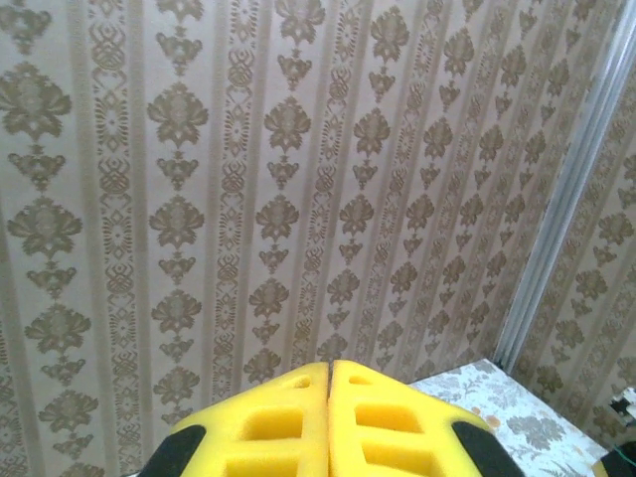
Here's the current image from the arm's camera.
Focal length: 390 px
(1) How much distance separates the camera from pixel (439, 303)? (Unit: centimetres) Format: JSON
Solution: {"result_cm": 85.1}
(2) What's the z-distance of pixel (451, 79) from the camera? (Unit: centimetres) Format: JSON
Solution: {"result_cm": 62.6}
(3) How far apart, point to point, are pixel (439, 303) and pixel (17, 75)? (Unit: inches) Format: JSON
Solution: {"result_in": 31.2}
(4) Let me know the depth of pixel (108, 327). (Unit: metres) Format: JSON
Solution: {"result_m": 0.510}
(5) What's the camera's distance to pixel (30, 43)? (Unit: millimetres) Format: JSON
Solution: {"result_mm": 365}
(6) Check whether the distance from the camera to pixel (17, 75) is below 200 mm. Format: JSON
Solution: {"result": false}
